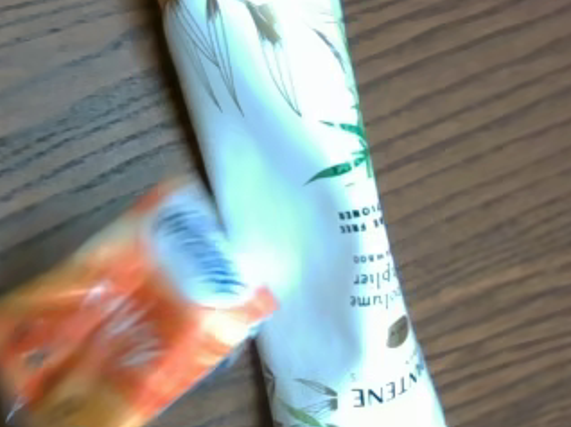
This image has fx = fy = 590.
Please tell me how long the small orange packet at [110, 334] is.
73 mm
What's the small orange packet at [110, 334]'s width?
49 mm
Need depth of the small orange packet at [110, 334] from the camera.
161 mm
